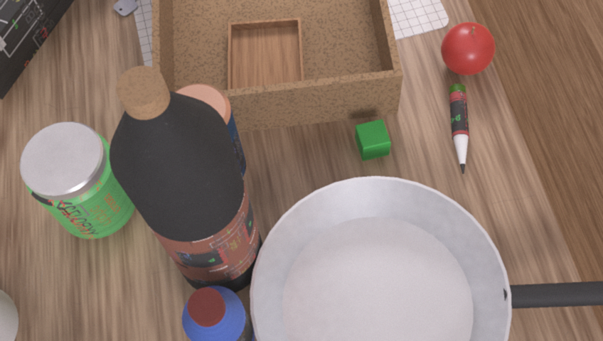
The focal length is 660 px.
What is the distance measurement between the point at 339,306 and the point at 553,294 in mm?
198

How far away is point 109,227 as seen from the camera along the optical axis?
684mm

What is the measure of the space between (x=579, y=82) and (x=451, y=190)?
0.575 metres

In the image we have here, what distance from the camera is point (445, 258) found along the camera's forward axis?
2.189ft

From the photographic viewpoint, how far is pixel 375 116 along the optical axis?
75.0cm

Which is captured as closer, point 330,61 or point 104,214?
point 104,214

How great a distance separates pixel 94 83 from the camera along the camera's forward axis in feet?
2.599

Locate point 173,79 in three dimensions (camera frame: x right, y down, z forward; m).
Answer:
(-0.150, -0.106, 0.775)

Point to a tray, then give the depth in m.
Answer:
(264, 52), 0.791 m

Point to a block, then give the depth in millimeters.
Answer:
(372, 140), 702 millimeters

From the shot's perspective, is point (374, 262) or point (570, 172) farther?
point (570, 172)

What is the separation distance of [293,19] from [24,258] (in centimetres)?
40.4

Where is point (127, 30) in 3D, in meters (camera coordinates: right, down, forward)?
(-0.216, -0.174, 0.825)

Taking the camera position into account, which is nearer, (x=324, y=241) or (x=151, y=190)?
(x=151, y=190)

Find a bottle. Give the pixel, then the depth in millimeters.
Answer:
[185,180], 452 millimeters

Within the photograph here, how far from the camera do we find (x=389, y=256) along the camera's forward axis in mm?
671

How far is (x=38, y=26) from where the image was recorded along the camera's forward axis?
80.3cm

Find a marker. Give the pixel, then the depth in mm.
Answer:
(459, 121), 721 mm

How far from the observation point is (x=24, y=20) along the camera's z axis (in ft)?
2.550

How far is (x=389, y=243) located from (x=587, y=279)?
0.767 m

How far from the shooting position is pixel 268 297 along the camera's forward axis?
0.639m
